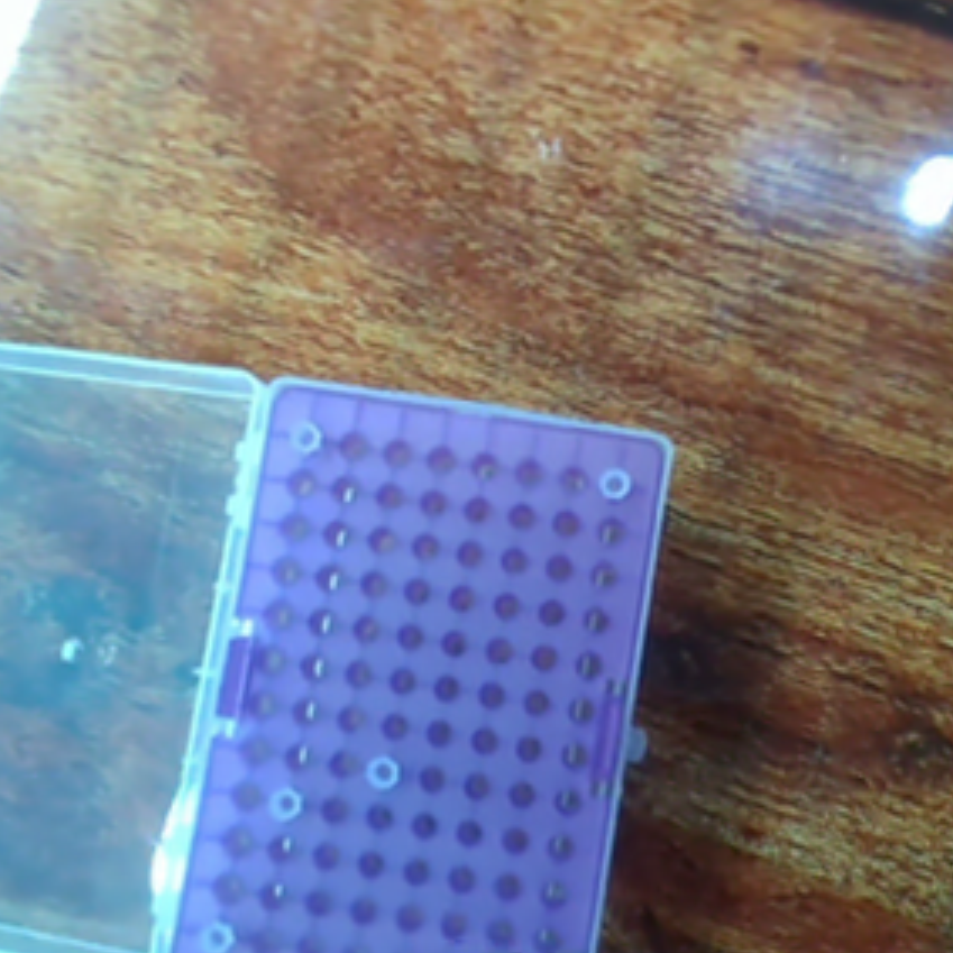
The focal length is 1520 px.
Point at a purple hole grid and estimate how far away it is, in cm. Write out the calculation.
Pixel: (456, 520)
Edge pixels: (233, 684), (622, 746)
Apparent size = √((622 - 233)² + (746 - 684)²) = 394 px
Actual size ≈ 7.7 cm
Distance from the camera = focal length · actual size / apparent size = 1520 · 7.7 / 394 = 29.7 cm
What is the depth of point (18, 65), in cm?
36.1
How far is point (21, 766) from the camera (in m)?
0.343
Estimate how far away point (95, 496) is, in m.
0.348
